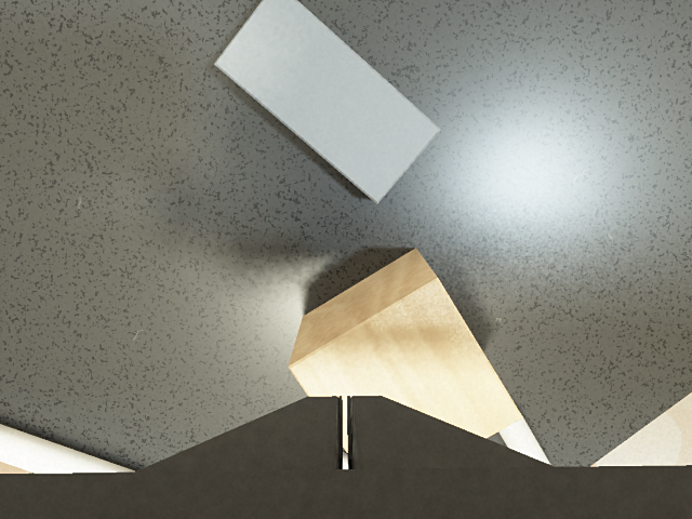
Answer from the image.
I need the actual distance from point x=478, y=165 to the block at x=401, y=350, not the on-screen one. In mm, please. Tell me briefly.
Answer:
About 75 mm, straight-line.
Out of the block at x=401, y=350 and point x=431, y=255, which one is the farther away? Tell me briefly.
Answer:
The more distant is point x=431, y=255.
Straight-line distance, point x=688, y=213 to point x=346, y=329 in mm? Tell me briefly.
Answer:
131 mm or so.
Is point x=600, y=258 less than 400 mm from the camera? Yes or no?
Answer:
Yes
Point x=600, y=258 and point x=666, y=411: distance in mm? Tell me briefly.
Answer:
Around 67 mm, point to point.
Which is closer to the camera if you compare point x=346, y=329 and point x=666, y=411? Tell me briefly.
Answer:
Point x=346, y=329 sits closer.
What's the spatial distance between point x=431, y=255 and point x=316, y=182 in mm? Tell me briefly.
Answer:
Best guess: 49 mm.
